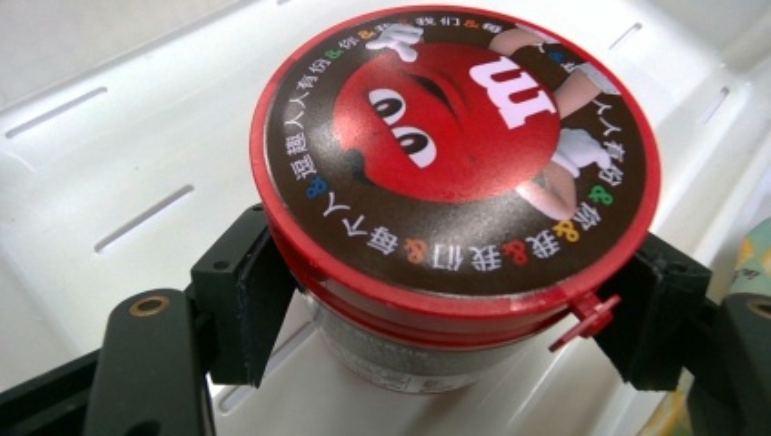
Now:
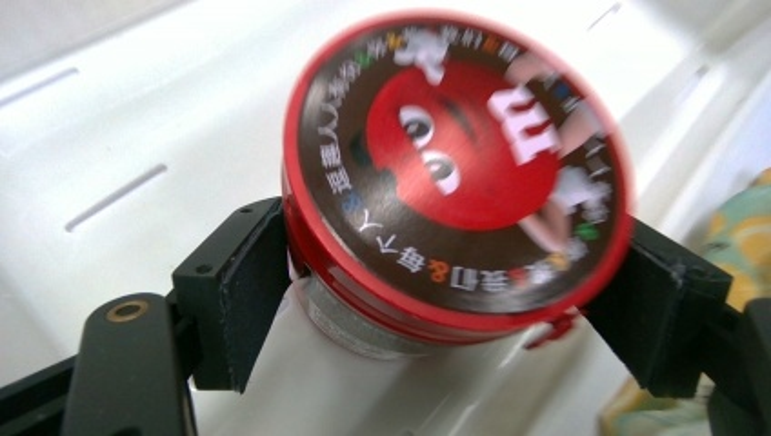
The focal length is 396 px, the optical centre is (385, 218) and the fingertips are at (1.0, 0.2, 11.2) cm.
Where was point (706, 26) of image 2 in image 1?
[728, 45]
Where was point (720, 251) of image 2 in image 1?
[753, 278]
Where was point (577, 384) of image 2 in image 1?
[608, 417]
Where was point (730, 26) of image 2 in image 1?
[753, 46]
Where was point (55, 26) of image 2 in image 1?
[87, 46]
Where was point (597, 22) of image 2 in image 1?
[620, 40]
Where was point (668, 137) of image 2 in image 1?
[695, 157]
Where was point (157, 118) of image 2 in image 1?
[184, 138]
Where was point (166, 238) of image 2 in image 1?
[192, 258]
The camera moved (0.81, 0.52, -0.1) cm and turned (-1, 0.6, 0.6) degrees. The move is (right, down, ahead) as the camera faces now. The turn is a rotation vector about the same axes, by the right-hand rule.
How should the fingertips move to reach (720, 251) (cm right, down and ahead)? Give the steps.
Match in image 1: (753, 278)
Lens distortion: small
Corrected for the turn = (753, 278) rotated by (1, -0.6, -0.6) degrees = (745, 267)
Disparity in x = 745 - 720 = 25 px
Pixels from centre = 745 - 385 = 360 px
Depth = (focal length * move right - pixels from centre * move ahead) / disparity = (396 * 0.81 - 360 * (-0.1)) / 25 = (320.76 - (-36)) / 25 = 356.76 / 25 = 14.3 cm
Right of the camera ≈ 12.3 cm
Down from the camera ≈ 1.2 cm
From the fingertips = (right, down, depth) - fingertips = (12.3, 1.2, 14.3) - (1.0, 0.2, 11.2) = (11.3, 1.0, 3.1) cm
Between the fingers? no
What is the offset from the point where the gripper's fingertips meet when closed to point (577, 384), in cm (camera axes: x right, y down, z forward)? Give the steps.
Match in image 1: (608, 417)
Lens distortion: small
Corrected for the turn = (608, 417) rotated by (1, -0.6, -0.6) degrees = (603, 405)
Disparity in x = 603 - 577 = 26 px
Pixels from centre = 603 - 385 = 218 px
Depth = (focal length * move right - pixels from centre * move ahead) / disparity = (396 * 0.81 - 218 * (-0.1)) / 26 = (320.76 - (-21.8)) / 26 = 342.56 / 26 = 13.2 cm
Right of the camera = (x - centre x) * depth / focal length = (577 - 385) * 13.2 / 396 = 6.4 cm
Down from the camera = (y - centre y) * depth / focal length = (384 - 218) * 13.2 / 396 = 5.5 cm
From the fingertips = (right, down, depth) - fingertips = (6.4, 5.5, 13.2) - (1.0, 0.2, 11.2) = (5.4, 5.3, 2.0) cm
Between the fingers? no
